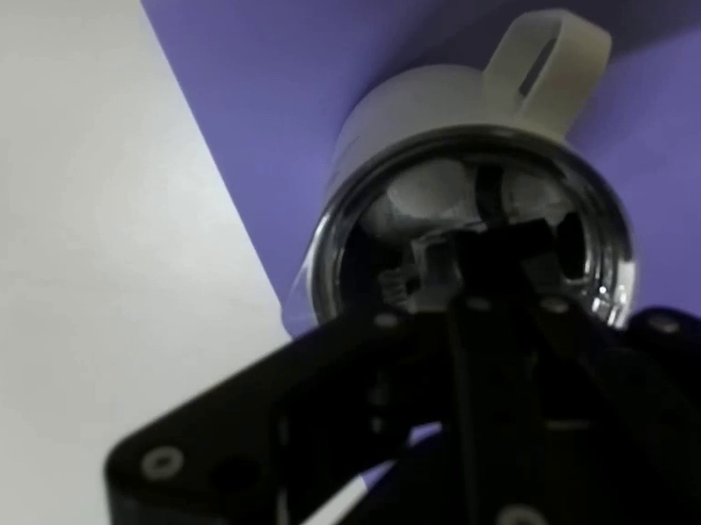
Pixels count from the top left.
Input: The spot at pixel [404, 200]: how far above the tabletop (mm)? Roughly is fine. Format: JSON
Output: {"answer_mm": 90}
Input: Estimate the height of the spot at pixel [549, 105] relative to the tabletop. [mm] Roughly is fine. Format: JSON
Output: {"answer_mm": 77}
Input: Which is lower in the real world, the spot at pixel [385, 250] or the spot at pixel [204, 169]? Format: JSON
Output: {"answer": "spot at pixel [204, 169]"}
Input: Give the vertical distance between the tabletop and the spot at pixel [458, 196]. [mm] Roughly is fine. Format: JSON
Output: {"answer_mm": 90}
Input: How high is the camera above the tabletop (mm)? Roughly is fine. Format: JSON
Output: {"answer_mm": 259}
